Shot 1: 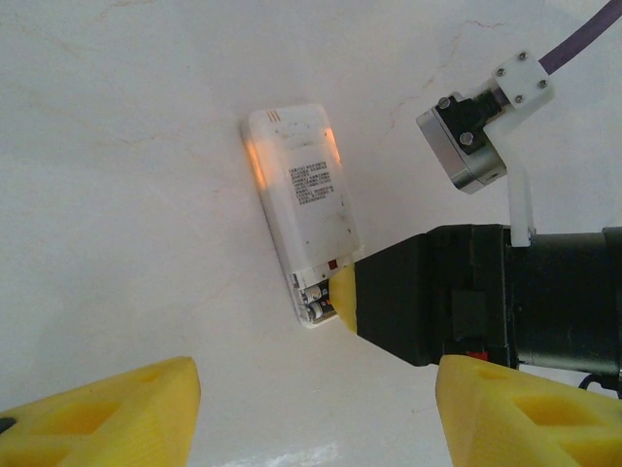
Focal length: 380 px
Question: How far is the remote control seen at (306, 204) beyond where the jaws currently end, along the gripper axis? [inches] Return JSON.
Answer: {"estimate_in": 5.3}

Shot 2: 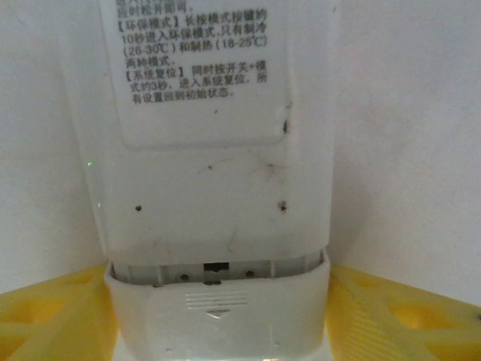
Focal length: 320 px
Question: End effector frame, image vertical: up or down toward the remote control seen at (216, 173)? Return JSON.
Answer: {"estimate": "up"}

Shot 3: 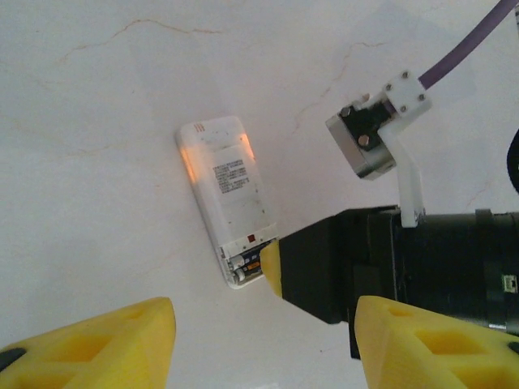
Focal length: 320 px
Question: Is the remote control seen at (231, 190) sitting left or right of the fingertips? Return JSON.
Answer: {"estimate": "left"}

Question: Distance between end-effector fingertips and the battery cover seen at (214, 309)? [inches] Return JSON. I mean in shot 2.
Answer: {"estimate_in": 0.8}

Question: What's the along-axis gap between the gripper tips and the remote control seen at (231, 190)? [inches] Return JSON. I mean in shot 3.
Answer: {"estimate_in": 5.7}

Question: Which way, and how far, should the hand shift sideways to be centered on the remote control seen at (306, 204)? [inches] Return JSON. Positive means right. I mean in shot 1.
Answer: {"right_in": -0.2}

